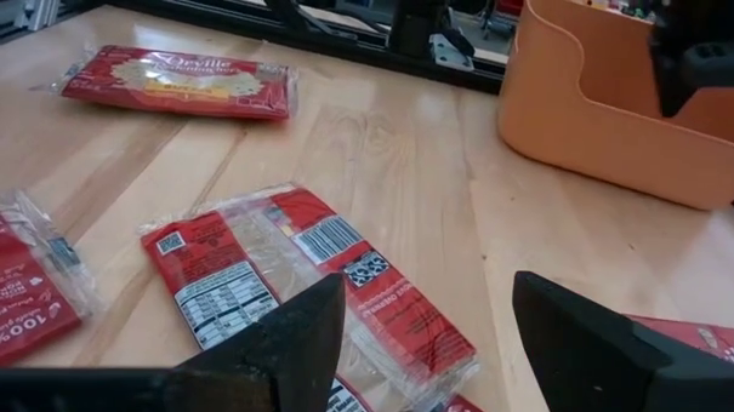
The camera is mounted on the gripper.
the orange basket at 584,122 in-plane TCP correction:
15.8 cm to the right and 1.5 cm up
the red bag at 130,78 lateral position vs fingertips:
21.3 cm to the left
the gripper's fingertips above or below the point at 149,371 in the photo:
above
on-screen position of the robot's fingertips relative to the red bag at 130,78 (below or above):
below
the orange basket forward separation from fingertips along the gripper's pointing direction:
25.4 cm
